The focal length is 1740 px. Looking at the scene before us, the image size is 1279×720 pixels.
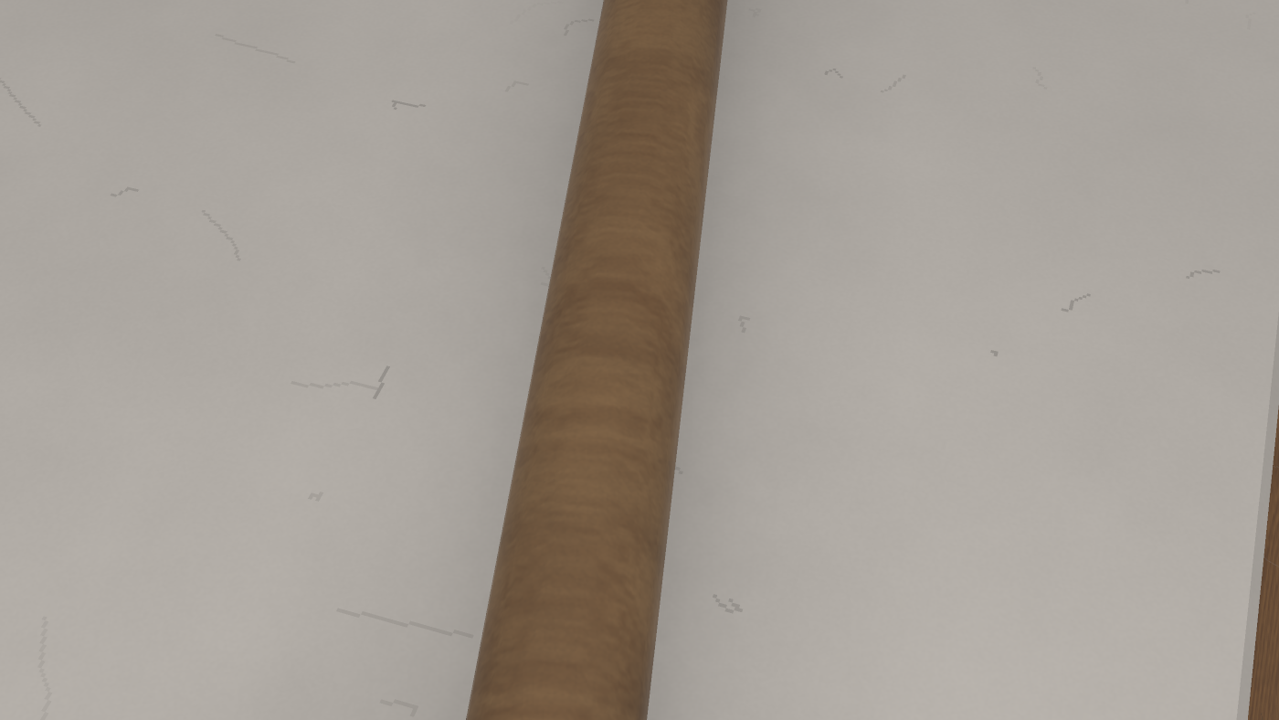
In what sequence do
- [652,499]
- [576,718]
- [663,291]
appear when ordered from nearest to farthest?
[576,718] < [652,499] < [663,291]

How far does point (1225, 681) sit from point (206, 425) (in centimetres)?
16.9

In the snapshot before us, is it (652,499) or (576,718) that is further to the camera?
(652,499)

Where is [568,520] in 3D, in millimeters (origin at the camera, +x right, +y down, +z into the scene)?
(-10, 23, 250)

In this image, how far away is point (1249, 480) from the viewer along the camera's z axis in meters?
0.288

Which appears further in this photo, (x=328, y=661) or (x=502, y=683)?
(x=328, y=661)

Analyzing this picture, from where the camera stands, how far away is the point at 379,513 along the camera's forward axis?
0.282 meters

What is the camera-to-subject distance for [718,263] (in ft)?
1.054

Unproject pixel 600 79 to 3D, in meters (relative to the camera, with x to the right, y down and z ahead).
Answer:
(-0.007, -0.052, 0.323)

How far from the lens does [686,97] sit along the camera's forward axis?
31.7 centimetres

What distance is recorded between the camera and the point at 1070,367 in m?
0.305

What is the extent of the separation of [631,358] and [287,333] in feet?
0.234

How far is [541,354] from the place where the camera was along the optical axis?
0.280 metres

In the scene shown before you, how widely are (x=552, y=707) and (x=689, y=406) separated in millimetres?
81

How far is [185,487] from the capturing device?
28.6cm

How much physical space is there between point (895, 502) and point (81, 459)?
13.5 cm

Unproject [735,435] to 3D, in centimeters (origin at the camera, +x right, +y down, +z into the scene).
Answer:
(1.6, 1.3, 29.4)

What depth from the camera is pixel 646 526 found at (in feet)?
0.837

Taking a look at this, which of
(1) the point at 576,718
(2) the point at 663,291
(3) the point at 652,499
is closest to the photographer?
(1) the point at 576,718

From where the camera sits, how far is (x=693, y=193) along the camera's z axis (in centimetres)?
30.5

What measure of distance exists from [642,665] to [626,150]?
0.329 feet

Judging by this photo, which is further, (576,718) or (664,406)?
(664,406)

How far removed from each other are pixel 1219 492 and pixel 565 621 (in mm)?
117
